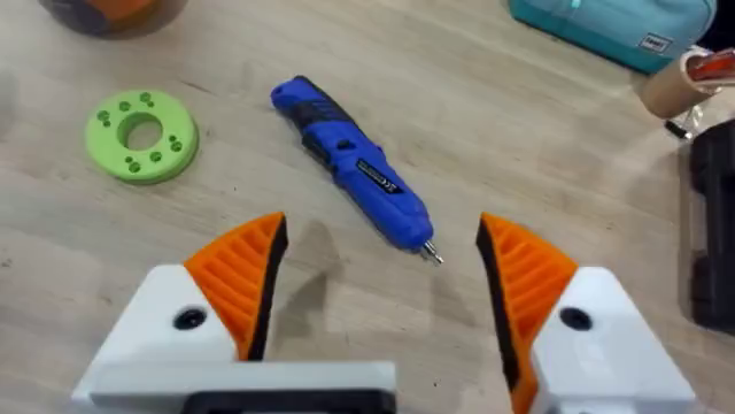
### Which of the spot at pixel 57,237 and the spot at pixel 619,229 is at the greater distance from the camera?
the spot at pixel 619,229

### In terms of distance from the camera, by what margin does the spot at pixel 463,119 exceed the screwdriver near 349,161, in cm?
6.9 cm

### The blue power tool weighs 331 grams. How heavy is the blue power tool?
The blue power tool weighs 331 grams.

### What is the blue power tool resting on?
The blue power tool is resting on a light wooden tabletop.

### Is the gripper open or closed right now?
It is open.

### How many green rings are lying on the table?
There is one green ring on the table.

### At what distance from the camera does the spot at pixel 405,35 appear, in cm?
38.6 cm

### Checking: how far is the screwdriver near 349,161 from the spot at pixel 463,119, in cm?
12.9 cm

